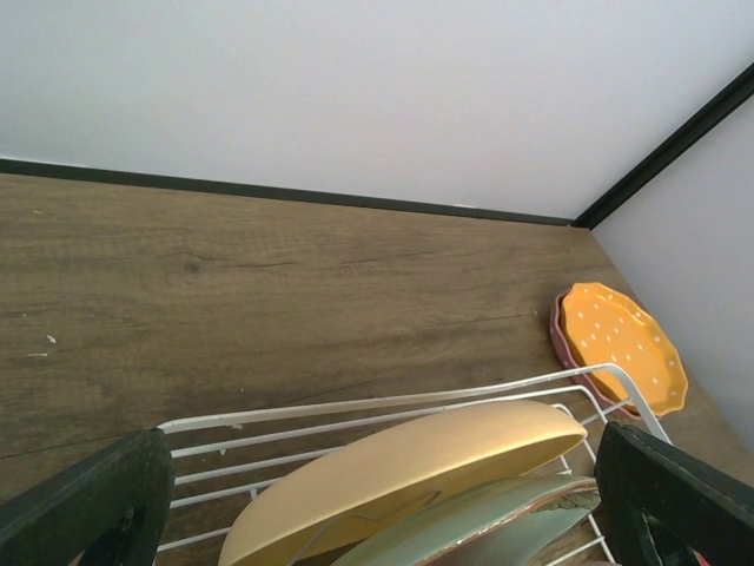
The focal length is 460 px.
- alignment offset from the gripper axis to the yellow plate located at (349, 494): left: 0.012 m / down: 0.066 m
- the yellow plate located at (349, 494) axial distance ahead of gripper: 0.047 m
